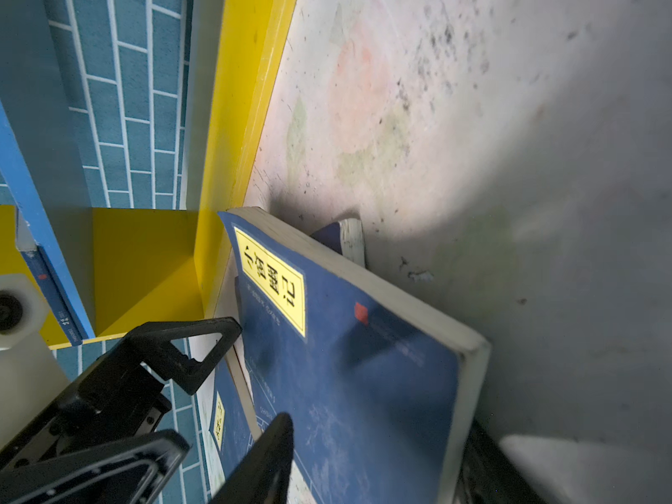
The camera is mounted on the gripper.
[request] what depth is the spot at x=507, y=85 at
(in inches)
[reply] 2.9 inches
[request] Please report the distance between the lens and the spot at x=174, y=225. (in inches)
[reply] 20.0 inches
[request] Of the two, the spot at x=307, y=350 and the spot at x=416, y=426, which is closest to the camera?
[reply] The spot at x=416, y=426
[request] The spot at x=529, y=187: less than 6 inches from camera? True or false?
[reply] True
